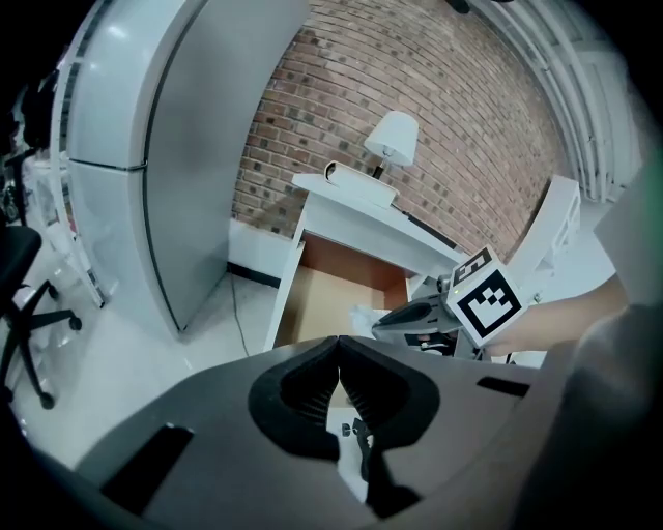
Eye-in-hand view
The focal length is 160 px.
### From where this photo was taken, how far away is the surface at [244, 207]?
About 30.2 in

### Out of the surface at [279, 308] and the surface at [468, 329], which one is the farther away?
The surface at [279, 308]

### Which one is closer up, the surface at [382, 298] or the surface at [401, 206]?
The surface at [382, 298]

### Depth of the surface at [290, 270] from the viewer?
About 11.1 in

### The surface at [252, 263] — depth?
About 35.8 in

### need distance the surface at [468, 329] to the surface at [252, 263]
About 40.2 in

